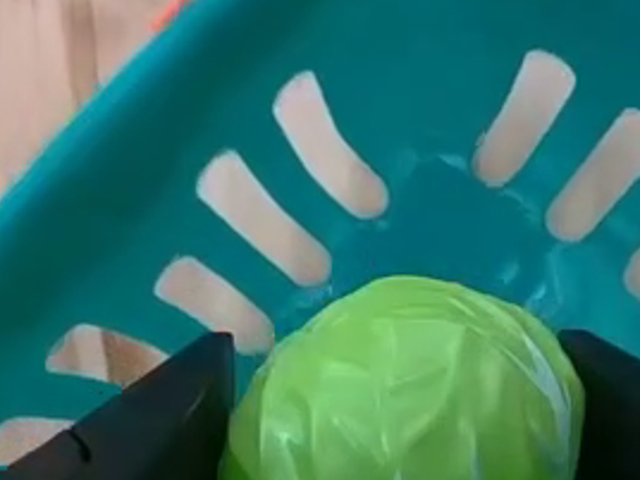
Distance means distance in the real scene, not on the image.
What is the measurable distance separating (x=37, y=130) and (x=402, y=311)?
0.20m

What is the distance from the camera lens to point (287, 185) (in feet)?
0.71

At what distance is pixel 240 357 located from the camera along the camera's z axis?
22.8 centimetres

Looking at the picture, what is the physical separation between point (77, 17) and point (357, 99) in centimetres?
11.4

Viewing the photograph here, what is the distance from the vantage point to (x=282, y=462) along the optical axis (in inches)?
3.23

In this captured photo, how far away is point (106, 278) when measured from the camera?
177 millimetres

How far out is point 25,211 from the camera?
13.6 cm

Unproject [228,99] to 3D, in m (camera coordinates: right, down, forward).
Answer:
(-0.019, -0.029, 0.163)

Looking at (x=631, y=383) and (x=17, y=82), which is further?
(x=17, y=82)

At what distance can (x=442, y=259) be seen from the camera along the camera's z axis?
228 millimetres

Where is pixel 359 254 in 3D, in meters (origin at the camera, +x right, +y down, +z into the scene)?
(0.012, 0.004, 0.231)

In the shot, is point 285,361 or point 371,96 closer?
point 285,361

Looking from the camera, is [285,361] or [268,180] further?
[268,180]

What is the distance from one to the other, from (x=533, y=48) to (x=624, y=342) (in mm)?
90

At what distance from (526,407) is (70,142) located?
9.2 centimetres

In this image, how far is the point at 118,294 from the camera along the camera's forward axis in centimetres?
18.6

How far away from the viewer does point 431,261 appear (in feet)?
0.75

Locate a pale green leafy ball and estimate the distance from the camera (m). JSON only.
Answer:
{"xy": [400, 459], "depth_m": 0.078}
